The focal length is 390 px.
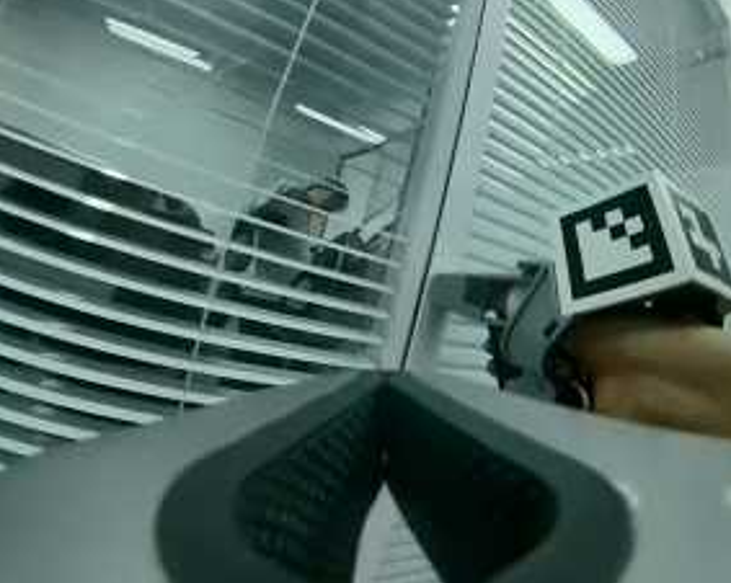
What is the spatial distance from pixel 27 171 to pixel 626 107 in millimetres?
736

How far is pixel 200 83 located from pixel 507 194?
1.045ft

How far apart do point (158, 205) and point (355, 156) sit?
16.0 cm

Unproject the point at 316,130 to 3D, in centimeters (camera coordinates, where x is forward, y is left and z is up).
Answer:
(29.5, 4.1, 12.9)

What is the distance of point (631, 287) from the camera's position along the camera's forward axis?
0.153 meters

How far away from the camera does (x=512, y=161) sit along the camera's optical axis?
1.284ft

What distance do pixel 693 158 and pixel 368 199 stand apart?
0.772m

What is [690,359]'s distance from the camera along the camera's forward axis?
0.138m

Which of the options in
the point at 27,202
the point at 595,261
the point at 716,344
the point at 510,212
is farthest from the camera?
the point at 510,212

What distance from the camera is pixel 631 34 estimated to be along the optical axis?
1.620 ft

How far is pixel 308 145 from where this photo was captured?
0.958ft

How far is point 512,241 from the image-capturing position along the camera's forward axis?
16.01 inches

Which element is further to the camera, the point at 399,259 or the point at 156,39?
the point at 399,259

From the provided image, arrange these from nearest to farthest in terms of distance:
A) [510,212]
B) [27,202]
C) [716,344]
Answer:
[716,344] < [27,202] < [510,212]

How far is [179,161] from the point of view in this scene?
0.250m

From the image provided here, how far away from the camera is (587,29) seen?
0.434 meters

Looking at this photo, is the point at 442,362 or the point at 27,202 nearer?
the point at 27,202

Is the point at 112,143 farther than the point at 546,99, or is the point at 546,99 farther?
the point at 546,99

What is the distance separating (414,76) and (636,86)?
47.2 centimetres

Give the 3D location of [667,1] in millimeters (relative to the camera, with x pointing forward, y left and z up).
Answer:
(566, -690, 613)

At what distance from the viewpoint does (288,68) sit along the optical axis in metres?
0.268

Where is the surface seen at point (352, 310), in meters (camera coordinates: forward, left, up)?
(0.332, 0.011, -0.017)

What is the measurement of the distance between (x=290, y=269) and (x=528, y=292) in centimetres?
18.0
